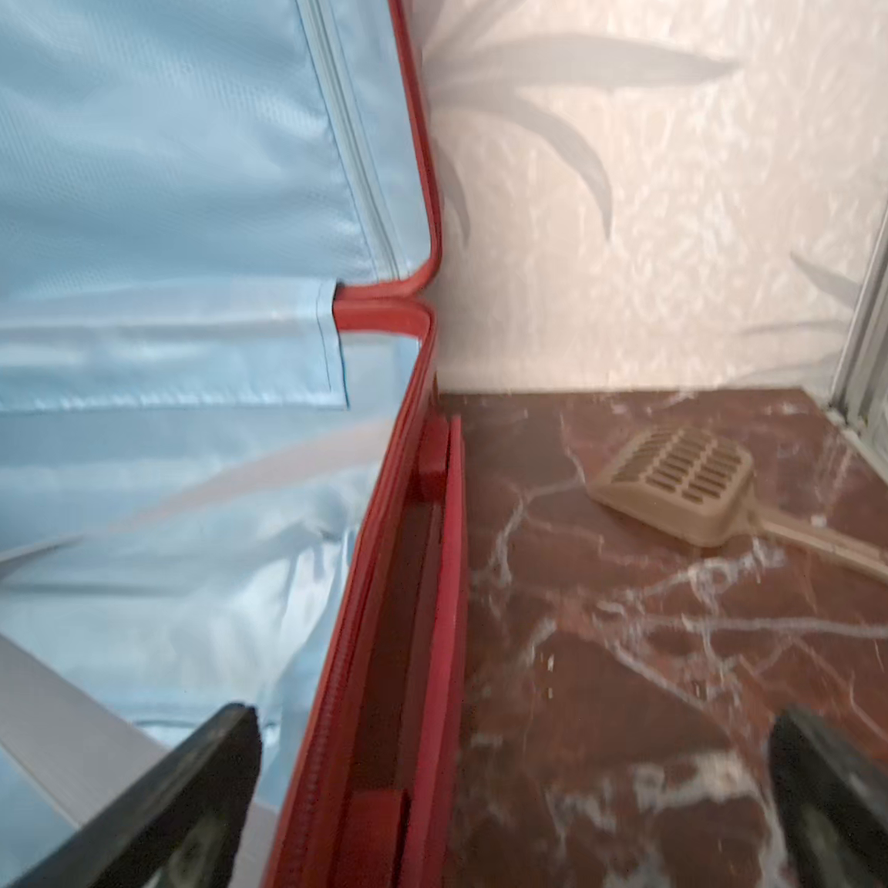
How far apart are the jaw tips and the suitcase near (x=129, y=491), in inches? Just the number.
15
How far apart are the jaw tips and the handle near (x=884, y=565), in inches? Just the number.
12
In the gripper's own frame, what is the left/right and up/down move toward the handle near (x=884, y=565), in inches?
9 right and 4 down
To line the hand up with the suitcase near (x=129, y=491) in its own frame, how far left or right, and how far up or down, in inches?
11 left and 4 down
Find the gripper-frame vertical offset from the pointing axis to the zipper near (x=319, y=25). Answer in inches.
6 up
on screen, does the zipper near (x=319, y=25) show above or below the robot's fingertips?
above
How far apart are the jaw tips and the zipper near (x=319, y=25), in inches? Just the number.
13
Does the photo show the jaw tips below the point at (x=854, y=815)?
no
